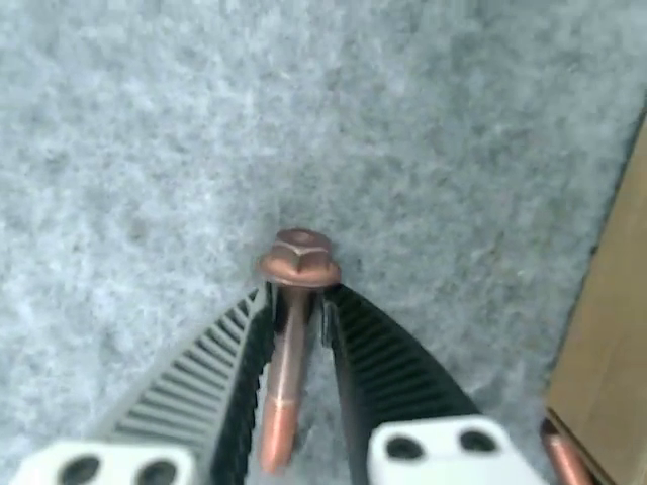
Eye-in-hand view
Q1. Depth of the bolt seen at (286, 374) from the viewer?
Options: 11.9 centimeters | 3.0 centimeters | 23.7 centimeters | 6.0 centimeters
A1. 11.9 centimeters

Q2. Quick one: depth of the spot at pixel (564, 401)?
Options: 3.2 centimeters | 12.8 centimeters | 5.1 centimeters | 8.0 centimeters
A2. 12.8 centimeters

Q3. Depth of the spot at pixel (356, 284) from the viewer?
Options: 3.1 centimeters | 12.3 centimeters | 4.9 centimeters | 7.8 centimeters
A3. 12.3 centimeters

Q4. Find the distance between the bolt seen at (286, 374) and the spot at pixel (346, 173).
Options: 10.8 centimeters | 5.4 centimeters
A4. 5.4 centimeters

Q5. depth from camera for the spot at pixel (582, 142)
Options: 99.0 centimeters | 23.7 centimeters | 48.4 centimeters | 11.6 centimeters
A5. 11.6 centimeters

